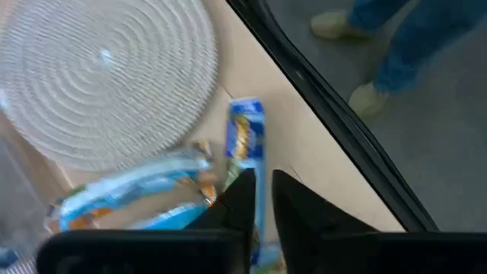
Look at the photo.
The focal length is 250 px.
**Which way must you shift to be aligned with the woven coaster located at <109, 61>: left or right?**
Left, no doubt.

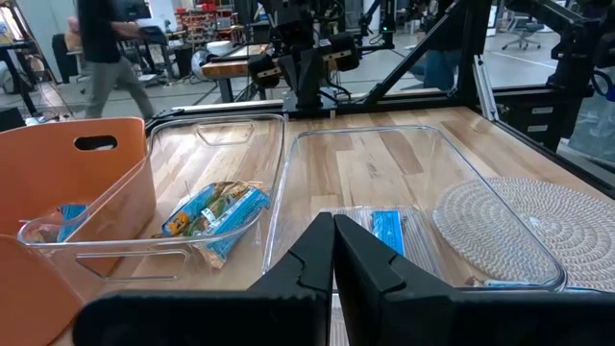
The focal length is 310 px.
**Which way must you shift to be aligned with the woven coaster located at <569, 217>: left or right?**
Right, no doubt.

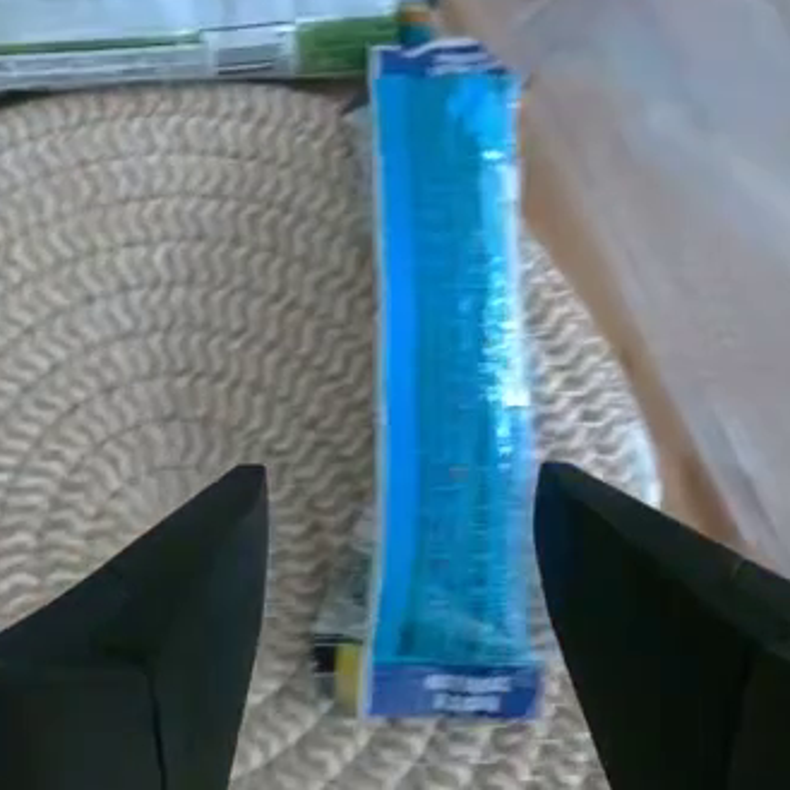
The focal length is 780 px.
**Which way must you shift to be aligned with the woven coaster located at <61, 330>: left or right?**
Left, no doubt.

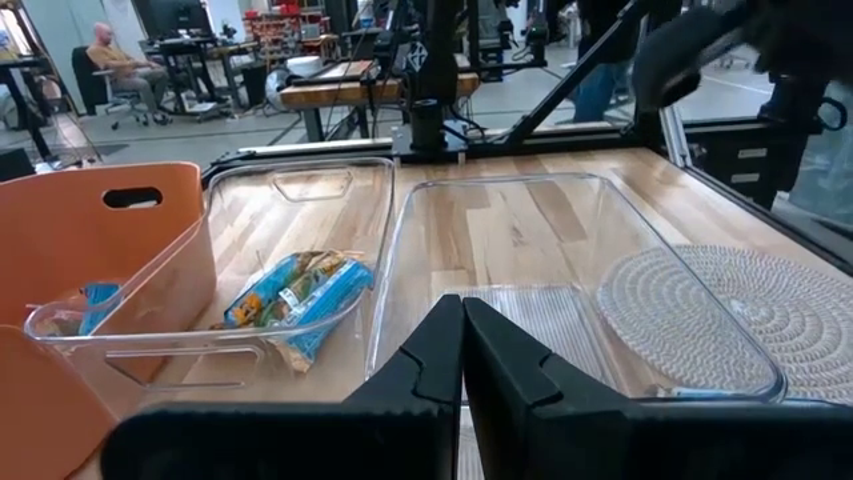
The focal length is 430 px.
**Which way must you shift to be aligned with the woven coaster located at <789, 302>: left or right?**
Right, no doubt.

